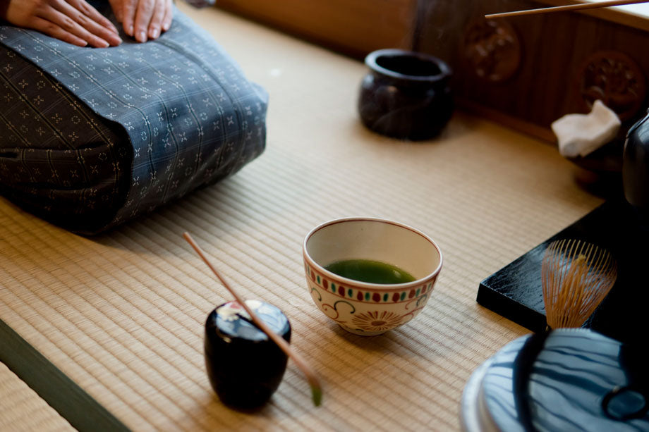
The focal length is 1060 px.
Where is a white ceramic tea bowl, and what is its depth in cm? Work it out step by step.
Location: (366, 295)
Edges: (304, 263), (435, 280)
Size in the image = √((435 - 304)² + (280 - 263)²) = 132 px
Actual size ≈ 11.2 cm
Depth = focal length · actual size / size in the image = 1060 · 11.2 / 132 = 89.9 cm
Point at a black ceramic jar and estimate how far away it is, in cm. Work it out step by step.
Location: (244, 354)
Edges: (244, 409), (247, 300)
Size in the image = √((247 - 244)² + (409 - 300)²) = 109 px
Actual size ≈ 8.2 cm
Depth = focal length · actual size / size in the image = 1060 · 8.2 / 109 = 79.7 cm
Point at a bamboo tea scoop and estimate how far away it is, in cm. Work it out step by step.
Location: (266, 328)
Edges: (183, 234), (321, 400)
Size in the image = √((321 - 183)² + (400 - 234)²) = 216 px
Actual size ≈ 15.7 cm
Depth = focal length · actual size / size in the image = 1060 · 15.7 / 216 = 77.0 cm
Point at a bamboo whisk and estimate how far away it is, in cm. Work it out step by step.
Location: (575, 281)
Edges: (558, 328), (588, 243)
Size in the image = √((588 - 558)² + (328 - 243)²) = 90 px
Actual size ≈ 8.0 cm
Depth = focal length · actual size / size in the image = 1060 · 8.0 / 90 = 94.2 cm
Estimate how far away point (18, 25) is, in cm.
104.2
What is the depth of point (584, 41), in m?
1.295
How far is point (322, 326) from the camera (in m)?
0.935
